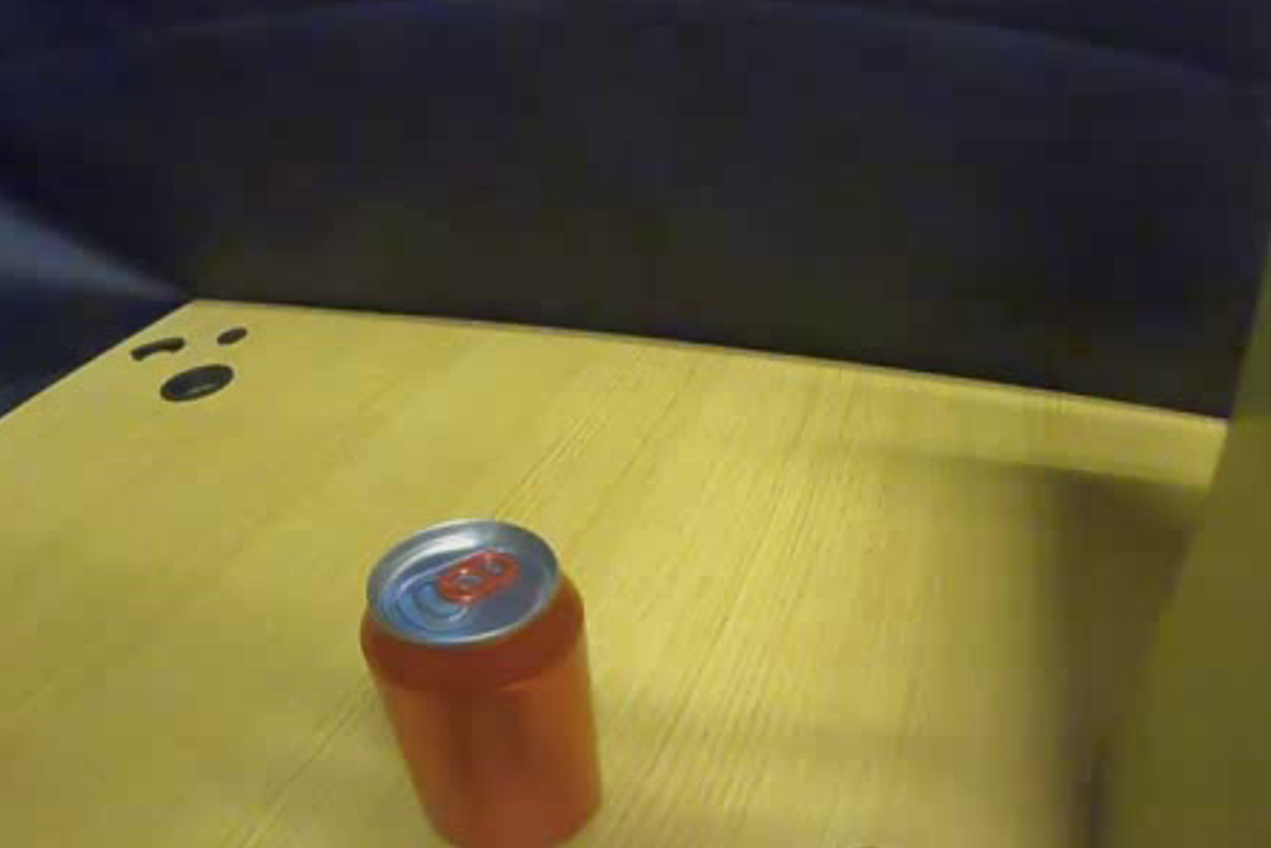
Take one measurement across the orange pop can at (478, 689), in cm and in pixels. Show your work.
True size ≈ 5.8 cm
Opposite edges: (382, 700), (587, 678)
Size in the image = √((587 − 382)² + (700 − 678)²) = 206 px
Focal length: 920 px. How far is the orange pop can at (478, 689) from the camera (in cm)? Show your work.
Distance from the camera = focal length × true size / size in the image = 920 × 5.8 / 206 = 25.9 cm
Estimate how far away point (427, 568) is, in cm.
25.1
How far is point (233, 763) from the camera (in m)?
0.329
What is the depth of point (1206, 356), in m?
0.444
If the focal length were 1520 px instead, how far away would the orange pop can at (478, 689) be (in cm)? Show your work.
Distance from the camera = focal length × true size / size in the image = 1520 × 5.8 / 206 = 42.8 cm
